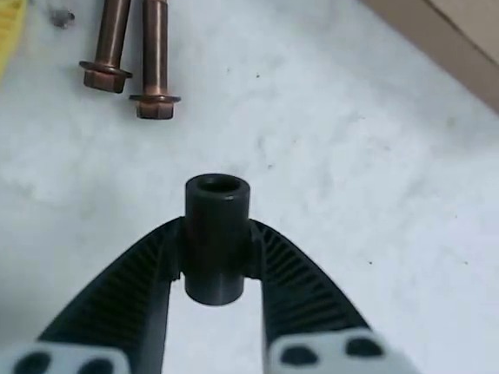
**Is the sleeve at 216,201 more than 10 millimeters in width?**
yes

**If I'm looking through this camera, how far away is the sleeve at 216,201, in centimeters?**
approximately 11.1 centimeters

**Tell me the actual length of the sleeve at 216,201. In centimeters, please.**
approximately 4.2 centimeters

